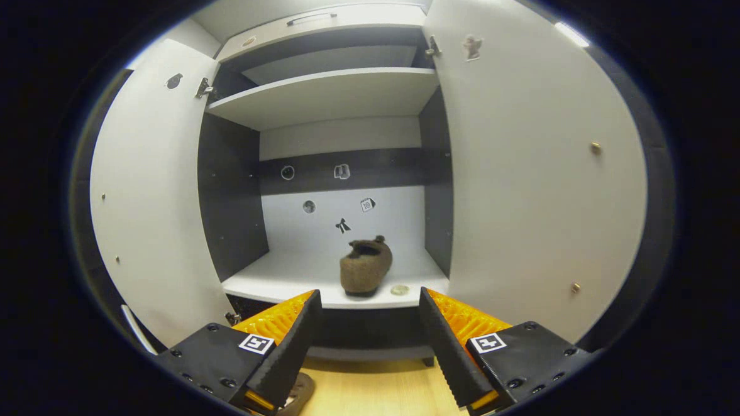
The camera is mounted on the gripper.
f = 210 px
Of the point at x=422, y=282 and the point at x=258, y=145, the one sitting further away is the point at x=258, y=145.
The real-world distance between the point at x=338, y=108 and the point at x=422, y=282 is approximately 50.1 centimeters.
The point at x=338, y=108 is at a depth of 44.8 centimeters.
The actual distance between the point at x=258, y=145 and the point at x=457, y=156 is close to 58.6 centimeters.
Between the point at x=349, y=238 and the point at x=457, y=156, the object deeper in the scene is the point at x=349, y=238.
The camera is separated from the point at x=210, y=136 by 31.0 centimeters.
